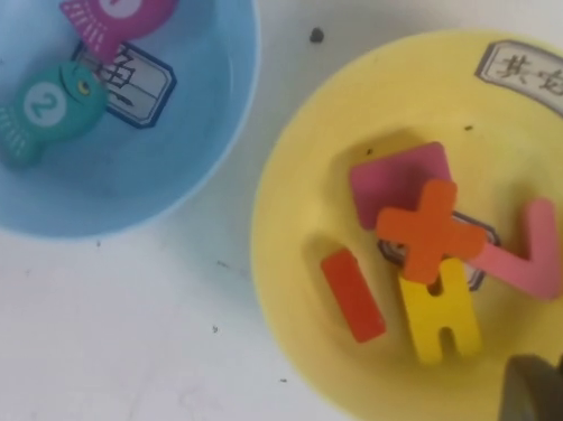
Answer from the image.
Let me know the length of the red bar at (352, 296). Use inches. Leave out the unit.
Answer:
1.3
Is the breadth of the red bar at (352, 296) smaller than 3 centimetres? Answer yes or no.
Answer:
yes
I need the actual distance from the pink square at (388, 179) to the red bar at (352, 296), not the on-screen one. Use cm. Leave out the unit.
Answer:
4.3
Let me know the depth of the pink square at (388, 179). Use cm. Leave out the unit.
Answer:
23.1
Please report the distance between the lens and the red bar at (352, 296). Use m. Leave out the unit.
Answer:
0.240
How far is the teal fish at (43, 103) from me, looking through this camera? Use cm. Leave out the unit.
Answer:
24.2
